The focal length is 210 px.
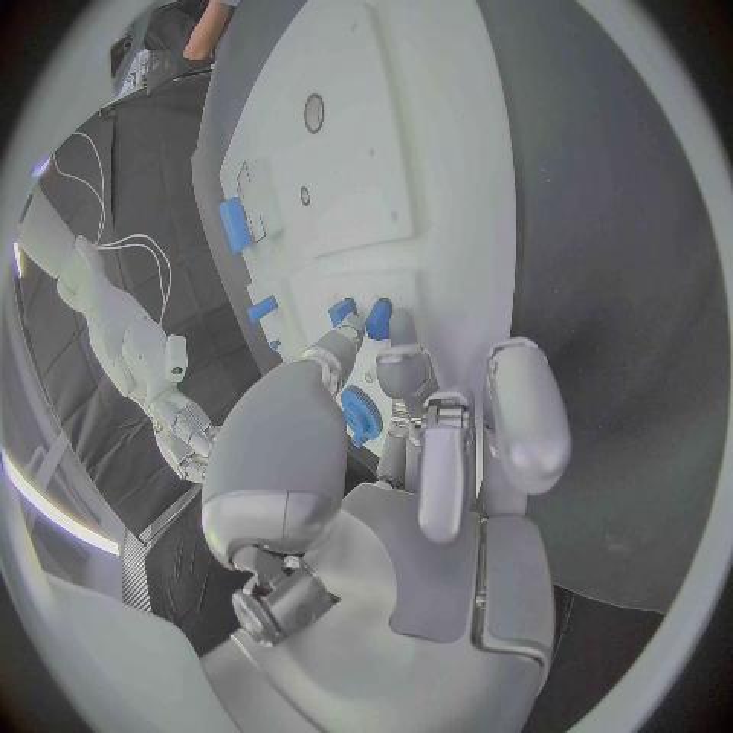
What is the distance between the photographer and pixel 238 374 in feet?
3.804

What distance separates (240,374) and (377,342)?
4.294ft

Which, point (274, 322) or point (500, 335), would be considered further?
point (274, 322)

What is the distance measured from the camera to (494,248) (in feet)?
0.271

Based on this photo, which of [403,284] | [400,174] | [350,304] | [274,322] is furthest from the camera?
[274,322]

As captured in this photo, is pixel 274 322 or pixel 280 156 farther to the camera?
pixel 274 322

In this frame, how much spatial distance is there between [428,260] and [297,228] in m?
0.130

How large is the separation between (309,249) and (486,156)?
0.483 ft

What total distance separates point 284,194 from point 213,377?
1239 millimetres

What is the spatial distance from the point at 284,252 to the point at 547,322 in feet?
0.794

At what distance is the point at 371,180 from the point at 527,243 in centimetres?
8.7

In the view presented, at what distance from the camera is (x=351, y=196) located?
11.3cm

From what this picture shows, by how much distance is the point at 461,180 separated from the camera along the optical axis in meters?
0.077

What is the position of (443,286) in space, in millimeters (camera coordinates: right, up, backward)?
(41, 37, -109)

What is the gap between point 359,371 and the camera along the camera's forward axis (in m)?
0.204

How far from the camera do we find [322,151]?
110 mm

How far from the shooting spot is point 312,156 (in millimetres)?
117

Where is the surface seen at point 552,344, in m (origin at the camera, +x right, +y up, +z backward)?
(0.094, 0.010, -0.082)

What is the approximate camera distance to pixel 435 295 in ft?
0.375

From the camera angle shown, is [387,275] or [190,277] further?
[190,277]

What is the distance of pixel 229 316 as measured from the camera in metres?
1.088

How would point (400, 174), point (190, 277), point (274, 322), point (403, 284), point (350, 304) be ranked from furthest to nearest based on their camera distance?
point (190, 277)
point (274, 322)
point (350, 304)
point (403, 284)
point (400, 174)

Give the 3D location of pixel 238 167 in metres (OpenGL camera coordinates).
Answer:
(-0.179, 0.219, -0.197)
